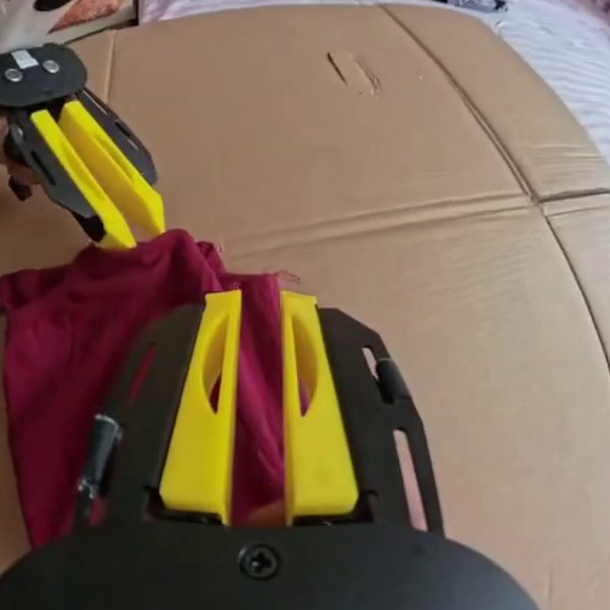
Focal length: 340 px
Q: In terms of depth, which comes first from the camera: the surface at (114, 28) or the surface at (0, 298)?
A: The nearer one is the surface at (0, 298).
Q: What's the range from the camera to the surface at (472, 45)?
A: Its depth is about 0.622 metres.
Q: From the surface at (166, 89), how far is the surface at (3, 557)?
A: The distance is about 0.677 metres.
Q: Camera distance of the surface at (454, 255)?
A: Around 0.393 metres.
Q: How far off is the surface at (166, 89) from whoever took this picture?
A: Its depth is about 0.447 metres.
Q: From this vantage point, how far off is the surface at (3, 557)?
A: Depth: 0.209 metres.
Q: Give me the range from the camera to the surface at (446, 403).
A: Roughly 0.329 metres from the viewpoint.
